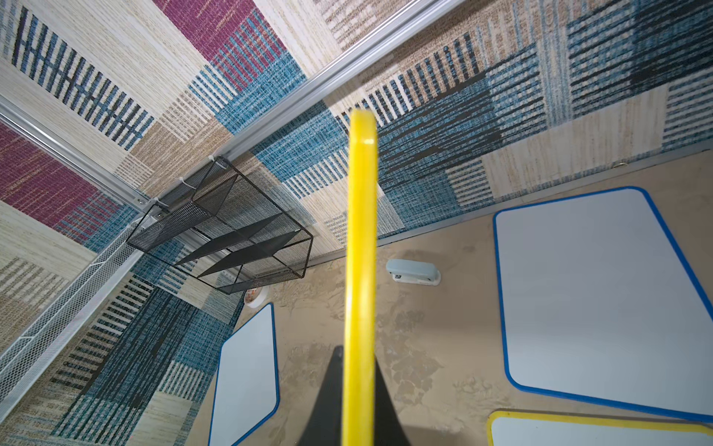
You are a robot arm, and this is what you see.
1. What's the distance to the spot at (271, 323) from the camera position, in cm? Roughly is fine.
approx. 72 centimetres
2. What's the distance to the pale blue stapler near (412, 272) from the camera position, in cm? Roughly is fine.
approx. 50 centimetres
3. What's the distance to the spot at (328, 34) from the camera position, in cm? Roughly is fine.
approx. 39 centimetres
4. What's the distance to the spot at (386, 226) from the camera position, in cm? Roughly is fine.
approx. 67 centimetres
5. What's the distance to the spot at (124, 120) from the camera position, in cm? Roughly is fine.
approx. 55 centimetres
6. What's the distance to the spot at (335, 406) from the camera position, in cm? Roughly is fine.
approx. 6 centimetres
